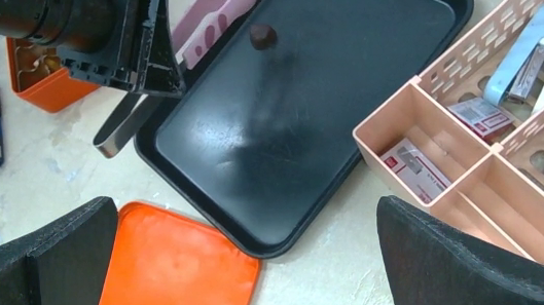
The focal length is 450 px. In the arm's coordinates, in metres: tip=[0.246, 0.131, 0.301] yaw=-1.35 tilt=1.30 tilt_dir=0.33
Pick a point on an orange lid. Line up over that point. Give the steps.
Orange lid: pixel (166, 295)
Where the gripper would land: (369, 287)
Offset right in the image ≈ -0.210 m
Offset up in the image ≈ 0.000 m
Image right, in the arm's axes = (cos(yaw), sin(yaw)) = (cos(-1.35), sin(-1.35)) = (0.219, -0.976)
Image up, in the arm's axes = (-sin(yaw), cos(yaw)) = (0.976, 0.219)
Move = offset right · image right + offset up · image up = -0.210 · (0.219, -0.976) + 0.000 · (0.976, 0.219) = (-0.046, 0.205) m
Target = tip + move = (0.246, 0.131) + (-0.046, 0.205) = (0.200, 0.336) m
Distance to move = √((-0.046)² + 0.205²) = 0.210 m
Lined up before the move (within 0.02 m)? 0.210 ≥ 0.02, so no
